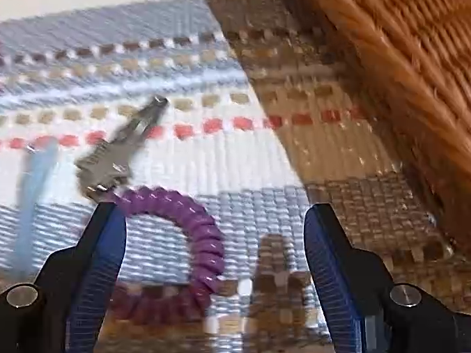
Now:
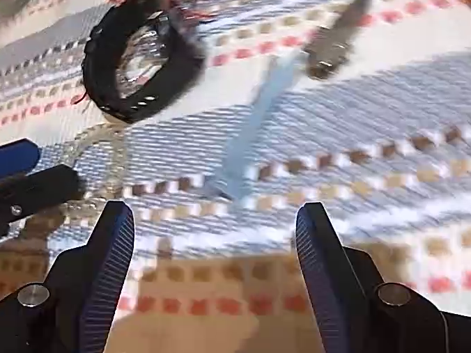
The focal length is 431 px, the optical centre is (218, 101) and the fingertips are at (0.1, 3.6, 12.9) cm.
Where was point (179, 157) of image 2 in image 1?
out of view
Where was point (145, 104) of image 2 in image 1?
out of view
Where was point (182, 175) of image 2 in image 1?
out of view
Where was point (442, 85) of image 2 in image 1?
[223, 227]
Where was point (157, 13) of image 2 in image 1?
out of view
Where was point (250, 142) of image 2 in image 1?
[8, 253]
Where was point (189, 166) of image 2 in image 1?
out of view
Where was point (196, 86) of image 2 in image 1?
out of view
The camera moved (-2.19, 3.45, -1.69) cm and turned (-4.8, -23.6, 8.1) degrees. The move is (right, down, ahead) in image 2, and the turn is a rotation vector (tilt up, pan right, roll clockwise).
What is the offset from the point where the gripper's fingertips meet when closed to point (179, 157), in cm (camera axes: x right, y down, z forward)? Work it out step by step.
In image 1: out of view, so can't triangulate
Estimated depth ≈ 19.9 cm
Right of the camera = (x - centre x) · depth / focal length = (179 - 218) · 19.9 / 431 = -1.8 cm
Down from the camera = (y - centre y) · depth / focal length = (157 - 101) · 19.9 / 431 = 2.6 cm
Offset = (right, down, depth) - fingertips = (-1.8, 2.6, 19.9) - (0.1, 3.6, 12.9) = (-1.9, -1.0, 7.0) cm
Would the fingertips close on that exact spot? no
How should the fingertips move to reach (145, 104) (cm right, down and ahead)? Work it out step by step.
In image 1: out of view, so can't triangulate
Estimated depth ≈ 21.2 cm
Right of the camera = (x - centre x) · depth / focal length = (145 - 218) · 21.2 / 431 = -3.6 cm
Down from the camera = (y - centre y) · depth / focal length = (104 - 101) · 21.2 / 431 = 0.1 cm
Offset = (right, down, depth) - fingertips = (-3.6, 0.1, 21.2) - (0.1, 3.6, 12.9) = (-3.7, -3.5, 8.3) cm
Would the fingertips close on that exact spot? no
